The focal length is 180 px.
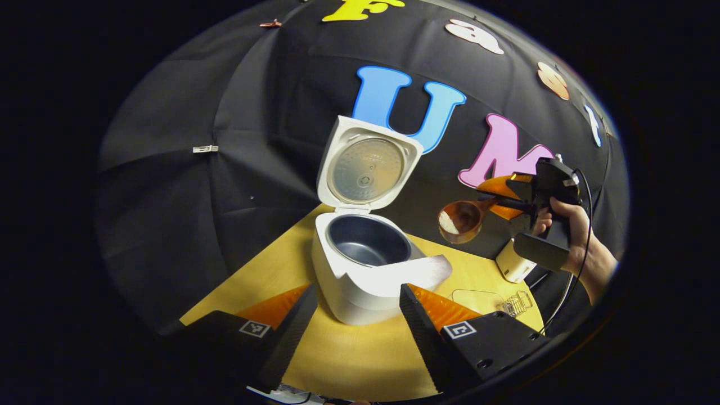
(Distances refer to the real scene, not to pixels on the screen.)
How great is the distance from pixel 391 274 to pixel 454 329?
201 mm

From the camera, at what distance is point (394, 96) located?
433mm

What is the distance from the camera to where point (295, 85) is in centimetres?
46.5

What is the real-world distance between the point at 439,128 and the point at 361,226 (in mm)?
406

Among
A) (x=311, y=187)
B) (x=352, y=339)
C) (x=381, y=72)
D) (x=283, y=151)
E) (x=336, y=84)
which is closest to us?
(x=352, y=339)

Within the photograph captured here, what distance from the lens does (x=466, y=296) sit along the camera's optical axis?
468mm

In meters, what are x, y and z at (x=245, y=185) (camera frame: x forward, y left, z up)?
(0.630, 0.466, 0.102)

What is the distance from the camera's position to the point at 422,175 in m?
0.57

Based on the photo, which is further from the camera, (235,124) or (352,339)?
(235,124)

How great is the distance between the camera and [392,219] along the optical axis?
0.72 metres

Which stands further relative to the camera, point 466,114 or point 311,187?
point 311,187

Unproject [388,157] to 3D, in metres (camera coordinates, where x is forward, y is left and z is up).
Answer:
(0.423, -0.071, 0.138)

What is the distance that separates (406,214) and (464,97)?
1.738ft

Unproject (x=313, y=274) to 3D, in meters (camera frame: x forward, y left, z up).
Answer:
(0.424, 0.118, -0.195)

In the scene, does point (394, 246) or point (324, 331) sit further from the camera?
point (394, 246)

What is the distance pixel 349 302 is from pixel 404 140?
0.40 metres

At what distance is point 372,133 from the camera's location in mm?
358

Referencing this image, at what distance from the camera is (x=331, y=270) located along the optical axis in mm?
283

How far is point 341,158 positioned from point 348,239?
26.0 centimetres

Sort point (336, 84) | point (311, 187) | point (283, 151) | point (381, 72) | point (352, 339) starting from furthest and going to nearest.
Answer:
1. point (311, 187)
2. point (283, 151)
3. point (336, 84)
4. point (381, 72)
5. point (352, 339)

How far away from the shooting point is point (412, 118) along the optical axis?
46.3 centimetres

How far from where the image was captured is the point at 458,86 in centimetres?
35.7

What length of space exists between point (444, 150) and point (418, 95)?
20.9cm
